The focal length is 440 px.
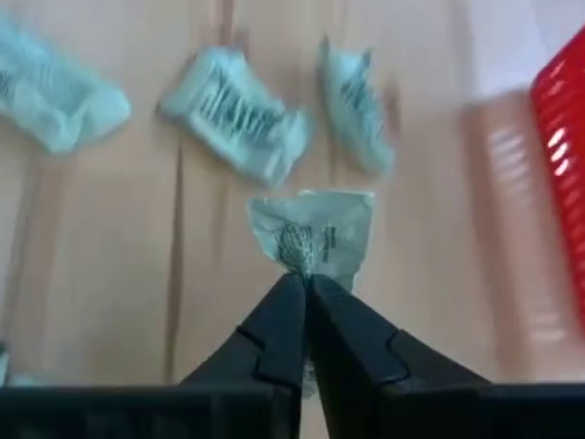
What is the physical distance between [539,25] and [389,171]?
0.445 feet

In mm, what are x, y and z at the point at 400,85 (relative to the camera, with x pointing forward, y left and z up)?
(187, -45, 56)

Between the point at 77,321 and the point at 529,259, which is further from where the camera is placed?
the point at 529,259

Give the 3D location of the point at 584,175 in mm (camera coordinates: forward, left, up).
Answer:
(186, -119, 18)

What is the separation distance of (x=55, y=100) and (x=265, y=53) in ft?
0.251

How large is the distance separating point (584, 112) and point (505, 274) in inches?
2.93

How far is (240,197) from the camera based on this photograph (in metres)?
0.147

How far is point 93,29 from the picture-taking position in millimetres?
145

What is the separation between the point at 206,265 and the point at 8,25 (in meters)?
0.093

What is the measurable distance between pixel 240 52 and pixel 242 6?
21 millimetres

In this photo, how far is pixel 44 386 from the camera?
0.370 ft

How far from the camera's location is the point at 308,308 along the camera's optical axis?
0.093 meters

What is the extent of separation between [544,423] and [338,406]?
47mm

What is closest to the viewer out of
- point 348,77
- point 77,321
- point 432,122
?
point 77,321

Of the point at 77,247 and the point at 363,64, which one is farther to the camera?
the point at 363,64

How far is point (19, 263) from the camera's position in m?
0.118

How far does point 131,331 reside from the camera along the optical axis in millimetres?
124

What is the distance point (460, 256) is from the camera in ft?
0.570

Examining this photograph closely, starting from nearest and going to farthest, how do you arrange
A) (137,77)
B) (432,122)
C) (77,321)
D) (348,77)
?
(77,321) → (137,77) → (348,77) → (432,122)

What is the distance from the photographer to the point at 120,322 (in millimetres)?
124

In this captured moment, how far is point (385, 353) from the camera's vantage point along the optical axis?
2.66 inches

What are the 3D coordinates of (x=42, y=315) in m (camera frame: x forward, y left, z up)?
(0.117, 0.068, -0.026)

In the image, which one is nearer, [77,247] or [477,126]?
[77,247]
